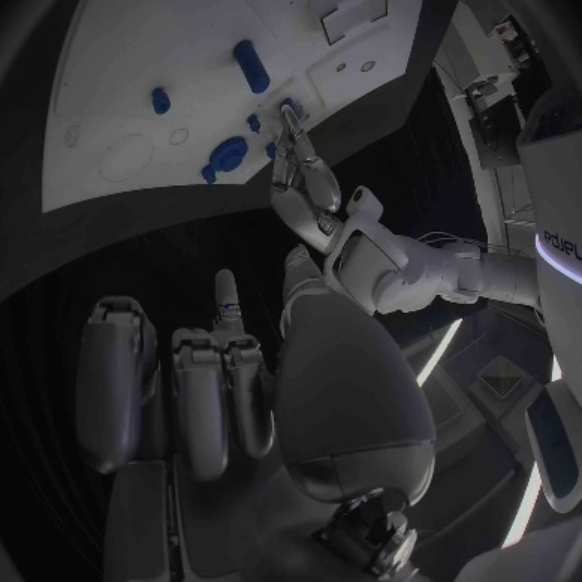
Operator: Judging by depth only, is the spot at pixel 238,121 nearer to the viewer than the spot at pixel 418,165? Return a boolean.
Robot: True
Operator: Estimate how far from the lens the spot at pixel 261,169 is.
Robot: I'd say 42.8 cm.
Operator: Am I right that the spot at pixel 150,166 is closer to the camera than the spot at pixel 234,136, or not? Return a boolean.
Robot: True
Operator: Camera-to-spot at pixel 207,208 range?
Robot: It's 44.9 cm away.
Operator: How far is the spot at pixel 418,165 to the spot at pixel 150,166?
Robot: Somewhere around 149.8 cm.
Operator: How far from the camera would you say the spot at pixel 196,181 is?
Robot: 30.5 cm.
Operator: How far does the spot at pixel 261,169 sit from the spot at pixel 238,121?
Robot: I get 20.2 cm.
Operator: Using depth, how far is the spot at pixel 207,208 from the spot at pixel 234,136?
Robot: Just about 22.7 cm.
